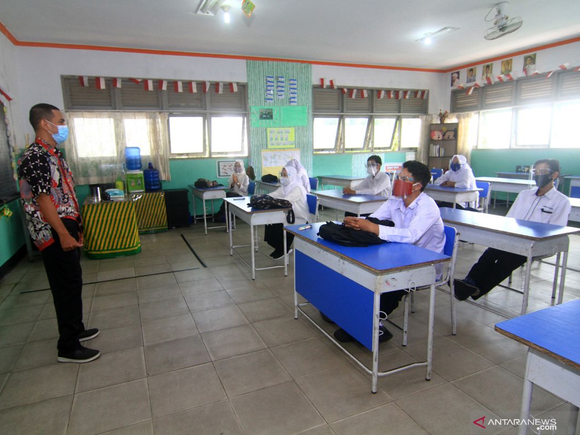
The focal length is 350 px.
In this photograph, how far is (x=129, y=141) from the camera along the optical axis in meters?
6.37

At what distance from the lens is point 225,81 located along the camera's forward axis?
6.95 meters

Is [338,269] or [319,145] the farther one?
[319,145]

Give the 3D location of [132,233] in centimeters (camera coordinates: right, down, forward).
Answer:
(-225, 23, 491)

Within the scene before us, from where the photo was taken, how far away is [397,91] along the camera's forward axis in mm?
8821

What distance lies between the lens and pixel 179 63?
6547 millimetres

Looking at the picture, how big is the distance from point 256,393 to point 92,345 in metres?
1.41

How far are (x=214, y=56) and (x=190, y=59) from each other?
48 cm

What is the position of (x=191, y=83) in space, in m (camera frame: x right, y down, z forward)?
(-1.93, -2.60, 6.74)

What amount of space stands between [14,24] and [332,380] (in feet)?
20.2

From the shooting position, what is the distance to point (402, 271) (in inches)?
78.5

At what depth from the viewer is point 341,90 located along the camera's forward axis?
325 inches

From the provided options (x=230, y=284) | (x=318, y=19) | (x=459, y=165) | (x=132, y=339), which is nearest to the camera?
(x=132, y=339)

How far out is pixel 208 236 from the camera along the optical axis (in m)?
5.98

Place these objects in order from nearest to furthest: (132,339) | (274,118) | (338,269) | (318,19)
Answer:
(338,269), (132,339), (318,19), (274,118)

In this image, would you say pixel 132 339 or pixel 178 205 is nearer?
pixel 132 339

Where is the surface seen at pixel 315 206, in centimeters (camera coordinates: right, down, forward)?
(31, -13, 437)

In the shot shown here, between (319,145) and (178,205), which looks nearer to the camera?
(178,205)

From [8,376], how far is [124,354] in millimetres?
708

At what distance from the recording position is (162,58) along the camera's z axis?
6.41 meters

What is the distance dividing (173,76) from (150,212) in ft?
8.55

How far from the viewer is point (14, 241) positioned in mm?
4425

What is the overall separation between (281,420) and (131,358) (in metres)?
1.23
